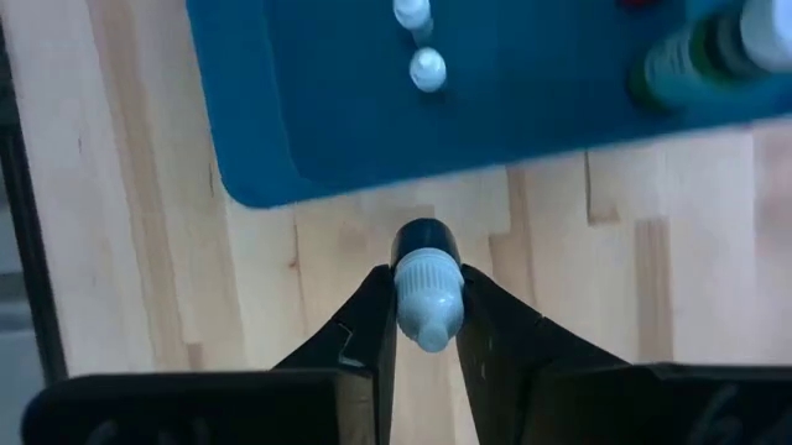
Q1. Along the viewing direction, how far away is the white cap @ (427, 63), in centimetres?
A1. Around 19.1 cm.

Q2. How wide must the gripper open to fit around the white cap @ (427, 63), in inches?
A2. Around 0.7 in.

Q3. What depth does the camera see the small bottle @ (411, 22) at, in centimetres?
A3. Around 19.8 cm.

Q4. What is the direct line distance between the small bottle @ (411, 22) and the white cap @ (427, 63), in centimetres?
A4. Around 2.5 cm.

